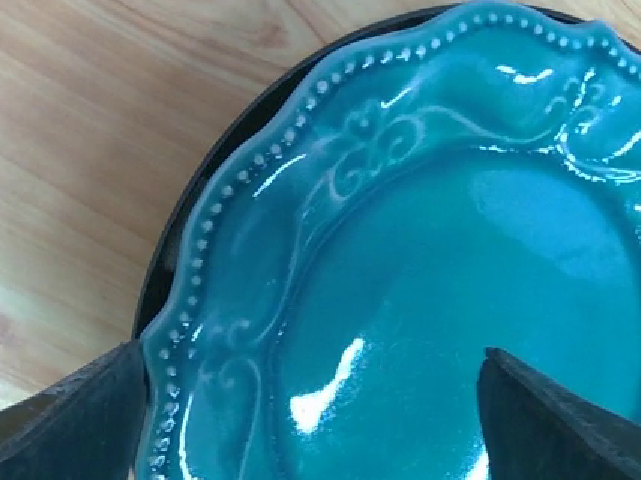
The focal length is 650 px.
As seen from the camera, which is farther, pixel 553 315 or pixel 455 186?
pixel 553 315

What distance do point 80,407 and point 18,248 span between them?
90 millimetres

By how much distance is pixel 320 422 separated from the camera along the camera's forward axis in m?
0.17

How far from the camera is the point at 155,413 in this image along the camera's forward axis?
14.3cm

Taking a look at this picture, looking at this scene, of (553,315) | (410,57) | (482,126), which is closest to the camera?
(410,57)

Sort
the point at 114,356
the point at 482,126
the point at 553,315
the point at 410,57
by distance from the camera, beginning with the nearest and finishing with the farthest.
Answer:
the point at 114,356 < the point at 410,57 < the point at 482,126 < the point at 553,315

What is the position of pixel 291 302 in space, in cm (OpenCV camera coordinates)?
(-0.7, 1.6, 16.3)

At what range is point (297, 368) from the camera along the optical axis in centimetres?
16.9

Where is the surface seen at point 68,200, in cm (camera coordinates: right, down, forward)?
(-7.0, -1.1, 18.0)

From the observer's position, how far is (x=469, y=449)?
194 millimetres

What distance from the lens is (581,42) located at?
0.17 meters

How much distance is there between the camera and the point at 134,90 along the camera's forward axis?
18.3 centimetres

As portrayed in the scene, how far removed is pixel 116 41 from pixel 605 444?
0.514 ft

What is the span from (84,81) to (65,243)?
45mm

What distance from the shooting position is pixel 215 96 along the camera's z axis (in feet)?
0.63

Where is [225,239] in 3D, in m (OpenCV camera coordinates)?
(-0.021, 0.000, 0.146)

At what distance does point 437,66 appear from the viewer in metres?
0.16

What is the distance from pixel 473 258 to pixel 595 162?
46mm

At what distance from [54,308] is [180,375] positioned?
2.26 inches

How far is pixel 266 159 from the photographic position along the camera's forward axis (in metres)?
0.15

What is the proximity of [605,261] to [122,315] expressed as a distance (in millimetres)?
149

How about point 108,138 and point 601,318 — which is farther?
point 601,318
